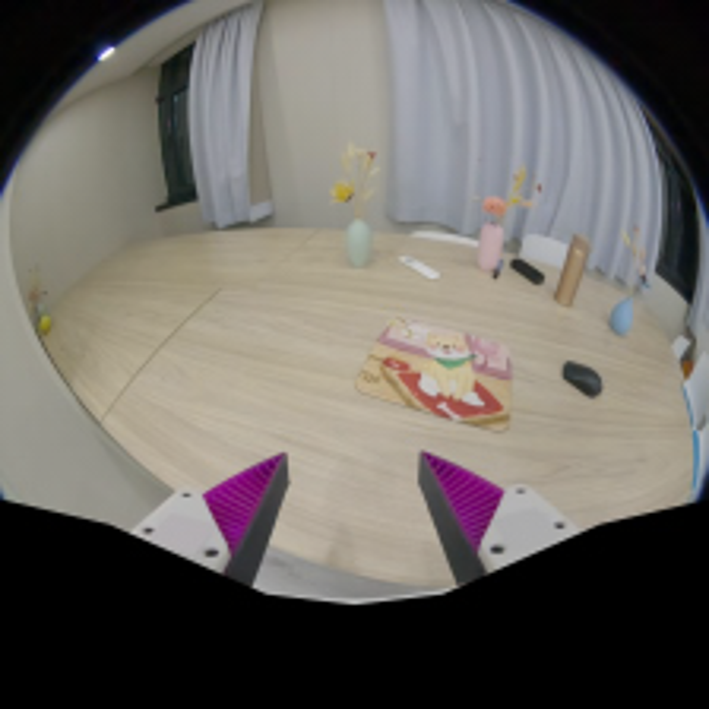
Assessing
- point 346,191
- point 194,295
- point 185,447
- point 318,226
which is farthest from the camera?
point 318,226

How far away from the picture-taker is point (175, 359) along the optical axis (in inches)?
19.46

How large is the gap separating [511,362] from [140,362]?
0.783 metres

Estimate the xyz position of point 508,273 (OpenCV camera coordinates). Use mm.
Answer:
(474, -246, 739)

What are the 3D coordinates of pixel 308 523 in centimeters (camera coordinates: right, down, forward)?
(-5.6, 20.5, 28.5)

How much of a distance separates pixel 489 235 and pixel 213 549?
0.826 m

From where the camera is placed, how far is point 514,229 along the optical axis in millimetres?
1080

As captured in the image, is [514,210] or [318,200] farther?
[318,200]

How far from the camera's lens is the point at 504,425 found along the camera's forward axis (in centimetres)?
36.9

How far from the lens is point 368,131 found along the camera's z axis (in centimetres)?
98.7

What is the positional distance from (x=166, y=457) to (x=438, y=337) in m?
0.532

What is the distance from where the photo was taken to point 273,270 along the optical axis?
0.755 meters

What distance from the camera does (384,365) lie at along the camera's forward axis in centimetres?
47.0

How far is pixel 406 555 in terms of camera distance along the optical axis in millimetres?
252

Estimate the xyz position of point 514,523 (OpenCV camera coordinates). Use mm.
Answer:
(57, 61, 72)

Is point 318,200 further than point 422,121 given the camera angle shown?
Yes

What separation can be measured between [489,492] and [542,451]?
337 mm

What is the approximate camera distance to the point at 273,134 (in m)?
1.063

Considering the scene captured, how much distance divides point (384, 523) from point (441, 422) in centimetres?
17.1

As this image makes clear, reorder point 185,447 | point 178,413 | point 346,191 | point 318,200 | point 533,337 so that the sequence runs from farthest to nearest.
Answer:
1. point 318,200
2. point 346,191
3. point 533,337
4. point 178,413
5. point 185,447

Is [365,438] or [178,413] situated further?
[178,413]

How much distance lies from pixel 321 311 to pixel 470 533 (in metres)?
0.551

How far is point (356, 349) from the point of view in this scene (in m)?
0.503
